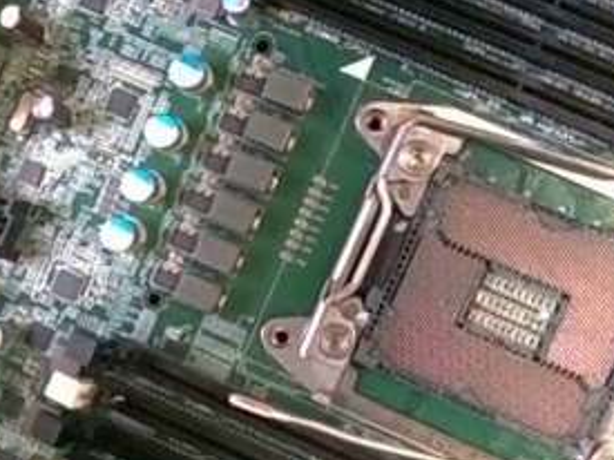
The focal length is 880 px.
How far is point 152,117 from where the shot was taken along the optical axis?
0.683ft

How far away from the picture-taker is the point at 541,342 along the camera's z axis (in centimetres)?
20.4

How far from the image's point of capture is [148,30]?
0.219 metres

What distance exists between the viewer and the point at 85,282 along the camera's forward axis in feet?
0.708

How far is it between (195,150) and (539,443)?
0.352ft

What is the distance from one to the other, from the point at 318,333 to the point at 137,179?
0.182ft

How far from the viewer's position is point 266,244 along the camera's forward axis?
0.697 feet

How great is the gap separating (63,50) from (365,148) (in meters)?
0.078

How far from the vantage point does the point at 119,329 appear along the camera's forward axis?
0.703 ft

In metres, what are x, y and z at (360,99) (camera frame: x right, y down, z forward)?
(0.013, -0.031, 0.213)

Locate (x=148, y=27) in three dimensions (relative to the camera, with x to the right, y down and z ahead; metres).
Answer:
(-0.039, -0.049, 0.219)

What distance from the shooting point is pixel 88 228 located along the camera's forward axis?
0.217m

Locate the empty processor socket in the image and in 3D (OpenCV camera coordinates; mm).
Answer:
(512,309), at (48, 19, 206)

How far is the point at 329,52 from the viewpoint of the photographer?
0.704 ft

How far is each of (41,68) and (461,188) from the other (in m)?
0.107
